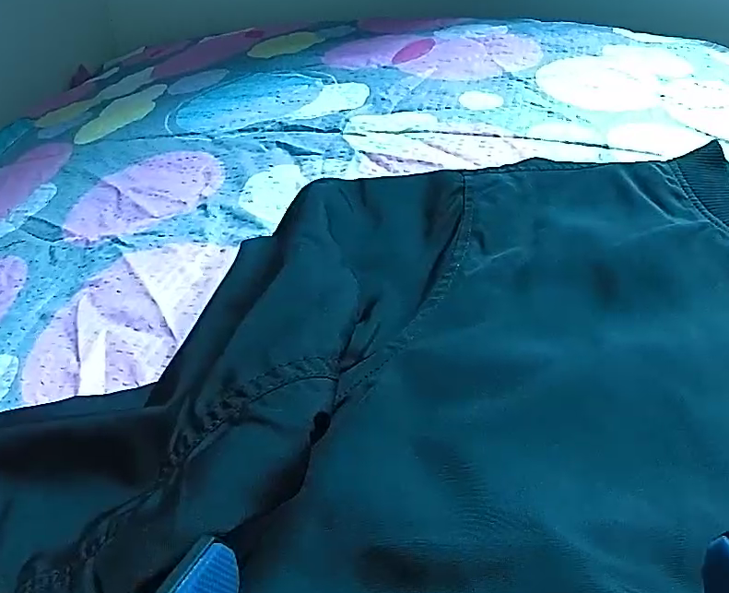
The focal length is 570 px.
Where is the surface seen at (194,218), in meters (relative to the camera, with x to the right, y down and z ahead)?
(-0.117, -0.055, 0.377)

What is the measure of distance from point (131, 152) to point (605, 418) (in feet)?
1.56

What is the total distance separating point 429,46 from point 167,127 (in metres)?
0.28

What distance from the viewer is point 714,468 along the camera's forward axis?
0.553ft

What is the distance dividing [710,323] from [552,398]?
9.4cm

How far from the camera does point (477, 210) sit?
1.021 ft

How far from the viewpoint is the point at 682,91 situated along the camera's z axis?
1.424ft

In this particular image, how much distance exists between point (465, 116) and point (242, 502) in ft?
1.21

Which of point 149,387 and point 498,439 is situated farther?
point 149,387

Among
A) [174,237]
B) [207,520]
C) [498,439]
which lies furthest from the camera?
[174,237]

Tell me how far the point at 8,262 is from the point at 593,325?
1.390 ft

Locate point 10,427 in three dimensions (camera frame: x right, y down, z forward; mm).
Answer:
(-175, 54, 232)

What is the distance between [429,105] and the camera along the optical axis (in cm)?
46.1

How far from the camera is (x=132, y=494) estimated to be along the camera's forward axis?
204 millimetres

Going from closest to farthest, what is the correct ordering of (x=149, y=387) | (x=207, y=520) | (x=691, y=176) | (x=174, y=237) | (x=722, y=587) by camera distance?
(x=722, y=587), (x=207, y=520), (x=149, y=387), (x=691, y=176), (x=174, y=237)

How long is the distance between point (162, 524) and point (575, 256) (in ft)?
0.75

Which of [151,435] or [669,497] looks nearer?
[669,497]

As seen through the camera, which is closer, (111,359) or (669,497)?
(669,497)

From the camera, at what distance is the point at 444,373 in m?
0.23

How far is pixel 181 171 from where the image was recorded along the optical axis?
44.4cm

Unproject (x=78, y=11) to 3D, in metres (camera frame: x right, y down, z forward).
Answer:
(-0.576, -0.565, 0.911)

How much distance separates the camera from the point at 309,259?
235 mm

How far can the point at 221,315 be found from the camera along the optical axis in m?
0.25
